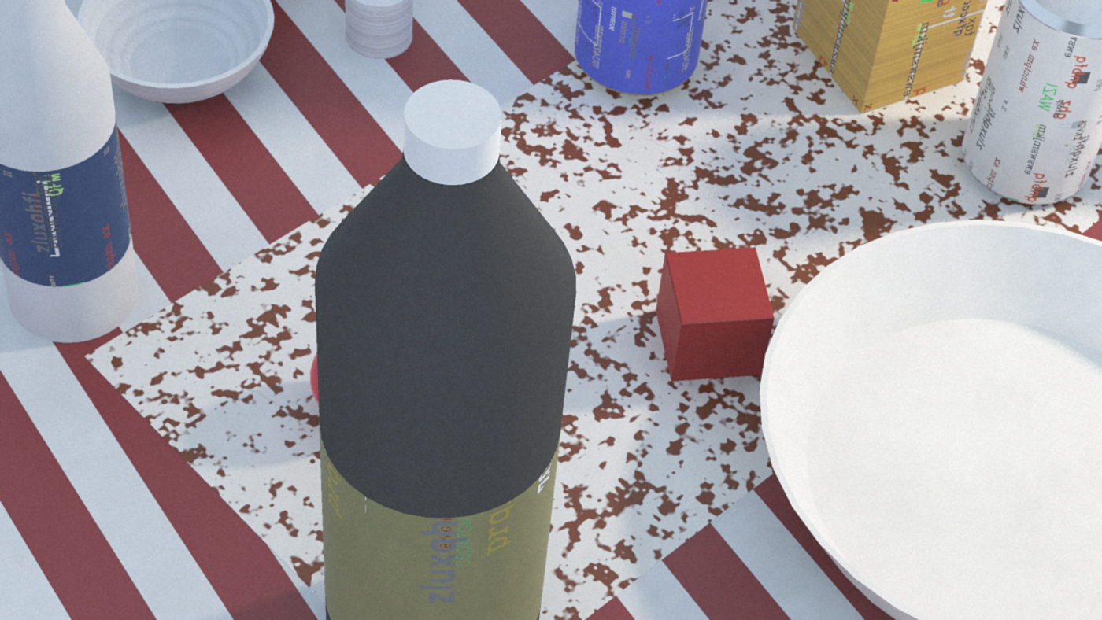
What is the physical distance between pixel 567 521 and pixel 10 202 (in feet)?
0.91

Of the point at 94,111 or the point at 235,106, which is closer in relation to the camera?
the point at 94,111

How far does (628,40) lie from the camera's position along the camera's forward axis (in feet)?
3.51

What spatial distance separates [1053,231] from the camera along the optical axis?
39.34 inches

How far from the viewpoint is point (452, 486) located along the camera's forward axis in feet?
2.38

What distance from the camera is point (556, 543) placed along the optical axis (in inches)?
36.32

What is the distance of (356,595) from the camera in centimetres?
80.0

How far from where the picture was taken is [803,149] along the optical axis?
1.09 meters

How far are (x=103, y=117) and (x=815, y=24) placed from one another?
1.337ft

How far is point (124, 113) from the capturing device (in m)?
1.07

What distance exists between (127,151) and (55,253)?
0.14 metres

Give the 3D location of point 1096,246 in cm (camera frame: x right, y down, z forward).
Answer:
(25.8, -3.0, 99.6)

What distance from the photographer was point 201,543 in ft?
2.99

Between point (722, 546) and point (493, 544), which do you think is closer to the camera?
point (493, 544)

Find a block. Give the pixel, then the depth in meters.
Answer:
[714, 314], 0.955 meters

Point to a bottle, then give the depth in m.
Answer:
(441, 378), 0.681 m

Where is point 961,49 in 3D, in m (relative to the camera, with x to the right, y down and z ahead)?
(0.215, -0.136, 1.105)

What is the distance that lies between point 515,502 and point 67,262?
0.29m

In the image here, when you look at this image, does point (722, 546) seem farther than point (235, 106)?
No
